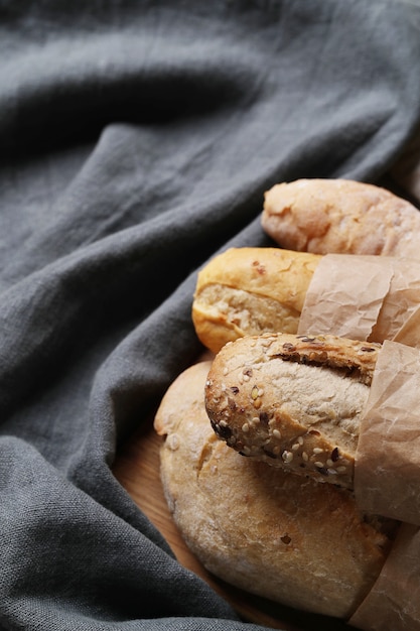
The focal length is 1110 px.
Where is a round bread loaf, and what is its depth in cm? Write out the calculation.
Position in the image: (264, 515)
Edge pixels: (155, 424), (363, 598)
Apparent size = √((363 - 155)² + (598 - 424)²) = 271 px
Actual size ≈ 15.0 cm
Depth = focal length · actual size / apparent size = 1110 · 15.0 / 271 = 61.4 cm
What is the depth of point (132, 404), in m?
0.694
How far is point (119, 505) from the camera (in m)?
0.660
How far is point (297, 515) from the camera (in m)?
0.607
